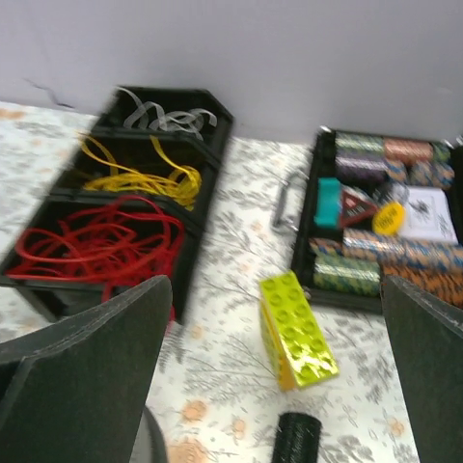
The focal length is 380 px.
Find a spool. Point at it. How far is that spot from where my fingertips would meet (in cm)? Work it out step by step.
Where the fingertips would meet: pixel (275, 284), depth ≈ 14.9 cm
Spool: pixel (335, 274), depth ≈ 40.3 cm
Ahead = object depth - fingertip depth = 40.3 - 14.9 = 25.4 cm
Right of the fingertips ≈ 6.1 cm
Down from the fingertips ≈ 2.2 cm
Distance = √(ahead² + right² + down²) = √(25.4² + 6.1² + 2.2²) = 26.2 cm
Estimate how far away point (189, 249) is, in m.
0.43
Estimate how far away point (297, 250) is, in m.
0.44
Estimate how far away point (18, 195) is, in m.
0.54
